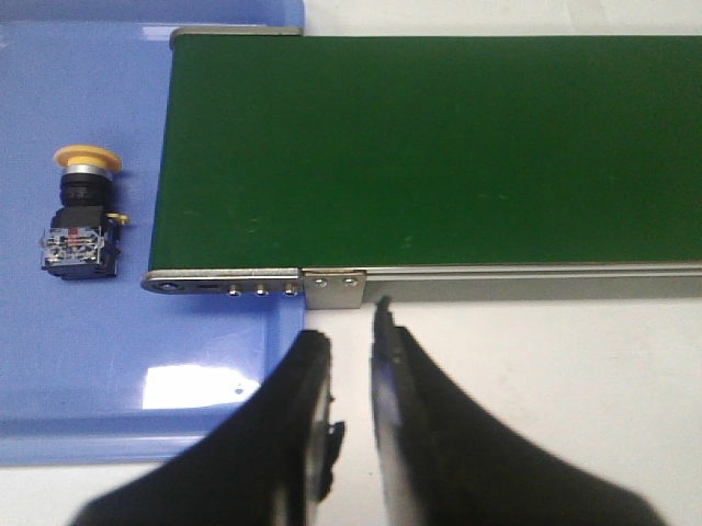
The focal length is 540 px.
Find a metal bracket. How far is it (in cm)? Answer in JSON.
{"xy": [330, 287], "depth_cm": 29.3}
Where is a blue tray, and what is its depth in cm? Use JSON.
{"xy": [117, 372], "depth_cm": 31.4}
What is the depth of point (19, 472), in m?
0.287
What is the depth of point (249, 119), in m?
0.307
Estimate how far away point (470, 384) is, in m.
0.329
